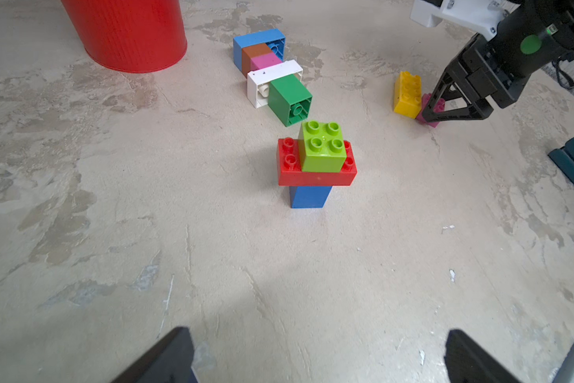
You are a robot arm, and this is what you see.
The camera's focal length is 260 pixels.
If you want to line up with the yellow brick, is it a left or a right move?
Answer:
Right
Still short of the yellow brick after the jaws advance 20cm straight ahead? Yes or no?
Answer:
Yes
